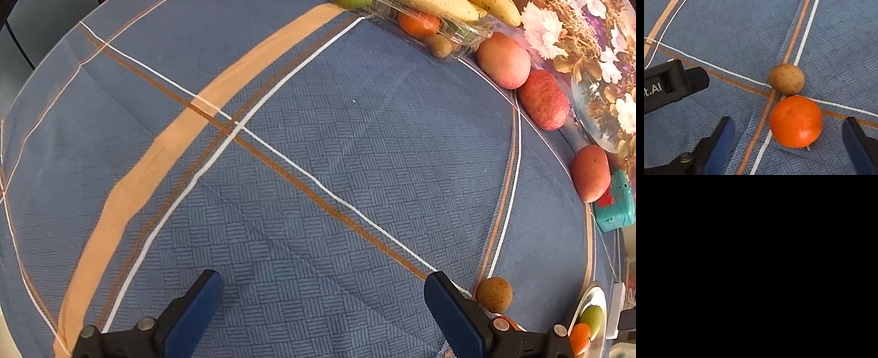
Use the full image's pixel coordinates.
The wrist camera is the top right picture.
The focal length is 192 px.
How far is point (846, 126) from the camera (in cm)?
10.4
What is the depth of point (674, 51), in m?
0.208
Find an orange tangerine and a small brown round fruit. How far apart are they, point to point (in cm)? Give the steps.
Orange tangerine: at (795, 121), depth ~ 11.6 cm
Small brown round fruit: at (787, 79), depth ~ 13.7 cm
Difference across the image ~ 2.6 cm
Depth difference = 13.7 - 11.6 = 2.1 cm
Total distance = sqrt(difference across the image**2 + depth difference**2) = sqrt(2.6**2 + 2.1**2) = 3.3 cm
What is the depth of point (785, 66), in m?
0.142
